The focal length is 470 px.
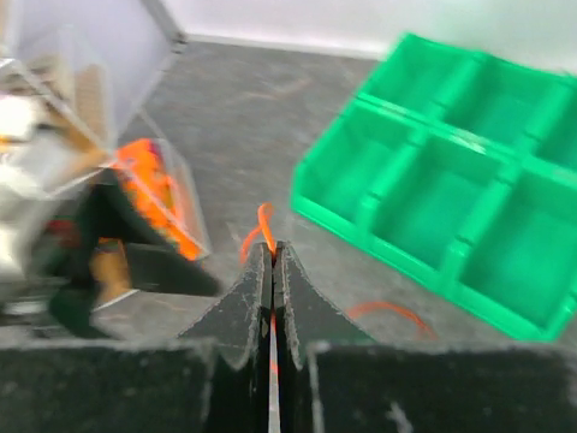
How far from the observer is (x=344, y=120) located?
0.672 meters

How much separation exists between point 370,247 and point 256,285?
1.689 ft

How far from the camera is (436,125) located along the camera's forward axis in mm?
613

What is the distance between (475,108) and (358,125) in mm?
172

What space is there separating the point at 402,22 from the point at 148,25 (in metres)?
0.559

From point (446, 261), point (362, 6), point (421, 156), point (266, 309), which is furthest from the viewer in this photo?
point (362, 6)

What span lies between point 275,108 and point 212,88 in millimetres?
165

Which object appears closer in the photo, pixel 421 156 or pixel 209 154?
pixel 421 156

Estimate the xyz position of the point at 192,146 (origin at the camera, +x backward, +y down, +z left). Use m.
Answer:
(-0.856, -0.129, 0.175)

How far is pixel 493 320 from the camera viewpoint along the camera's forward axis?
0.523 metres

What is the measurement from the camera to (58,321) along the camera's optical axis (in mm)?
235

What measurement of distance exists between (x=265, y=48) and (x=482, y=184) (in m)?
0.517

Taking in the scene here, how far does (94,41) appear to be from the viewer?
2.991 feet

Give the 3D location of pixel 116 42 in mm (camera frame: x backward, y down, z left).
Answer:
(-951, -361, 358)

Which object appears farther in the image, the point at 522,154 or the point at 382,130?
the point at 382,130

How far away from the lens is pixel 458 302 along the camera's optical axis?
0.545 m

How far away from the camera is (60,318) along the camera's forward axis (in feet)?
0.779

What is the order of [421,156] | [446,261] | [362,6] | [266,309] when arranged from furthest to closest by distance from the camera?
[362,6]
[421,156]
[446,261]
[266,309]

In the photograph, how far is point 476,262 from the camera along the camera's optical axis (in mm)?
578

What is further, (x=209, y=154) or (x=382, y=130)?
(x=209, y=154)

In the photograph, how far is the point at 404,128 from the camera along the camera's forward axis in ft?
2.103

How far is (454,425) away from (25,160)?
239 millimetres

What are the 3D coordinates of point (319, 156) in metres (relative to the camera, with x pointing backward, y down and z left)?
(-0.666, -0.085, -0.043)
